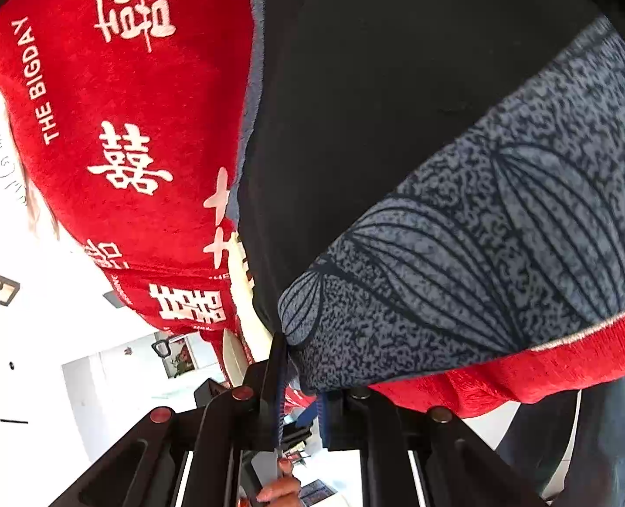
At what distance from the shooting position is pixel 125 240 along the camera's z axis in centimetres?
62.4

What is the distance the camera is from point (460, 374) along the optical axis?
140 millimetres

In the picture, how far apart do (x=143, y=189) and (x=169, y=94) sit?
0.247 meters

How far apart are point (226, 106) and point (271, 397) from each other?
1.478ft

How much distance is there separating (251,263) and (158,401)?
3.149m

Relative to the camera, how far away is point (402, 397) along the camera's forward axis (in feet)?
0.639

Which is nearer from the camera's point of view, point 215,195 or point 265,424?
point 265,424

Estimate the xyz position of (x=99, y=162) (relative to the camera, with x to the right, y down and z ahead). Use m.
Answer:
(-0.434, -0.199, 0.401)

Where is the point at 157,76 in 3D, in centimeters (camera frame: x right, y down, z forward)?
(-23.4, -28.2, 29.7)

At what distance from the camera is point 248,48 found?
29.8cm

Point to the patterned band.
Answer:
(479, 256)

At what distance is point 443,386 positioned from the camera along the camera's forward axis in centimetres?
15.8

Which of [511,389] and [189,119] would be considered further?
[189,119]

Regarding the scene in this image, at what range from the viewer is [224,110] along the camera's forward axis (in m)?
0.396

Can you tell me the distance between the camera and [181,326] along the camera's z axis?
1.266 meters

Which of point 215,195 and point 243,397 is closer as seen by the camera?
point 243,397

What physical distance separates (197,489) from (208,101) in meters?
0.475

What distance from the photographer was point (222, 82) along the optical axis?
0.346m
